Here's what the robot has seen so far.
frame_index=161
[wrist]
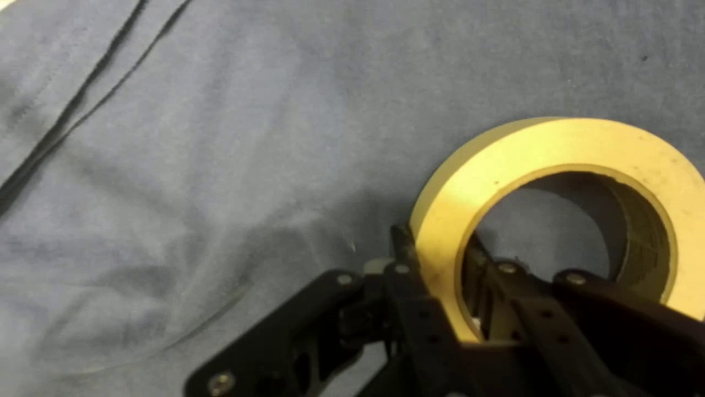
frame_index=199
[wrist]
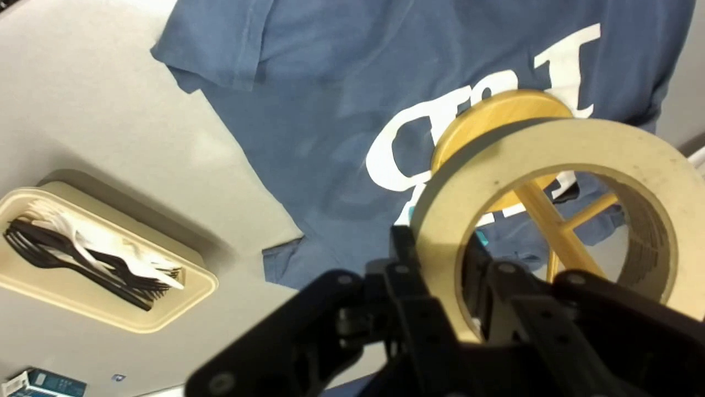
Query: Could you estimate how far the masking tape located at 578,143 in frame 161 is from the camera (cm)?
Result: 13.1 cm.
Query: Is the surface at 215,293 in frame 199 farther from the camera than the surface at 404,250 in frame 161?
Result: Yes.
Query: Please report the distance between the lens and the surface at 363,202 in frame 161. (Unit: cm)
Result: 18.0 cm.
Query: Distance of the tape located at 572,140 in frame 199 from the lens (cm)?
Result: 13.5 cm.
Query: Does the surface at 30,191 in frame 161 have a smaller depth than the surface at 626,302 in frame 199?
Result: No.
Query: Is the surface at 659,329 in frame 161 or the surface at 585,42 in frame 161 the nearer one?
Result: The surface at 659,329 in frame 161.
